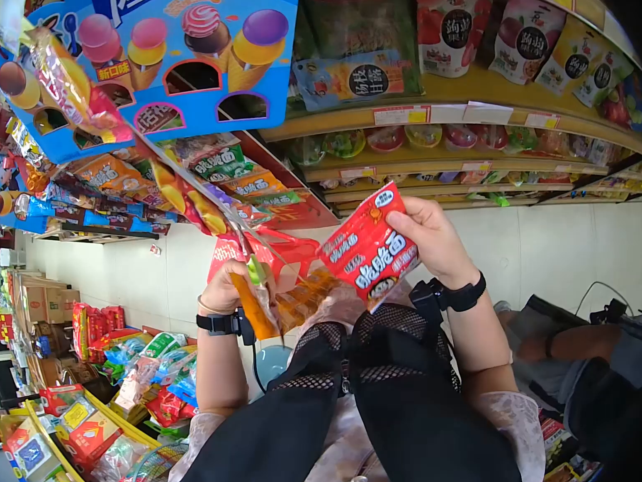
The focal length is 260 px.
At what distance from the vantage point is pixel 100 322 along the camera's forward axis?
1518mm

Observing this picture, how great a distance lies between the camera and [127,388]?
1074mm

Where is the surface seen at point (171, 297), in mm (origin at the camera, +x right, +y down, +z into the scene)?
(-1128, 449, 1673)

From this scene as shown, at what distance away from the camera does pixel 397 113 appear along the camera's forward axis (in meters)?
0.348

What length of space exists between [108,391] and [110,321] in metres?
0.673

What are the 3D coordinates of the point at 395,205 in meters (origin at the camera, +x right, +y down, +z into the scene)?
(0.083, -0.038, 0.271)

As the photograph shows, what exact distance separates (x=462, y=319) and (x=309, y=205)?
0.732m

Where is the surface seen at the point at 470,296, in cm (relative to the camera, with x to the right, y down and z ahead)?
(18.9, 6.9, 27.3)

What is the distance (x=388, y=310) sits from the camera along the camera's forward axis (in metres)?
0.435

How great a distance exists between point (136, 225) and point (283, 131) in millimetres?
445

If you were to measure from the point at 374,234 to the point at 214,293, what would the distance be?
9.62 inches

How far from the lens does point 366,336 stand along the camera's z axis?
389 mm

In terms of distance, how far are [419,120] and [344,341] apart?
376 millimetres

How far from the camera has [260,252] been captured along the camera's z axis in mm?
987

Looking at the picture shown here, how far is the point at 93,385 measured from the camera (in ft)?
3.703

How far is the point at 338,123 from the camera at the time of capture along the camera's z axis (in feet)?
1.210

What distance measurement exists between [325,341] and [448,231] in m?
0.271

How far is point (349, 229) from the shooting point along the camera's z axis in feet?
0.863
